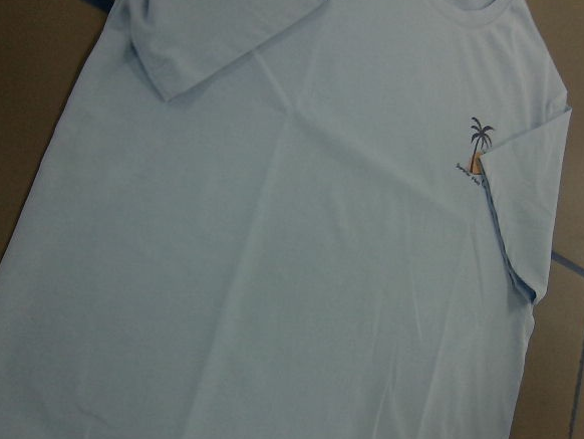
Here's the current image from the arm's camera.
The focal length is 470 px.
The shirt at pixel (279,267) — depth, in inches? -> roughly 13.9 inches
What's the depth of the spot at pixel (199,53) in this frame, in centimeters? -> roughly 32.2 centimeters
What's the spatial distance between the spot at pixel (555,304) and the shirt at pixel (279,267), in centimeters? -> roughly 41.0 centimeters
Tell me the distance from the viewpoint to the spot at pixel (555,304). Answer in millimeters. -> roughly 574 millimeters
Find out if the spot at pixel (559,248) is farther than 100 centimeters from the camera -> nope
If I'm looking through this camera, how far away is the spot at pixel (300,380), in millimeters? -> roughly 363 millimeters
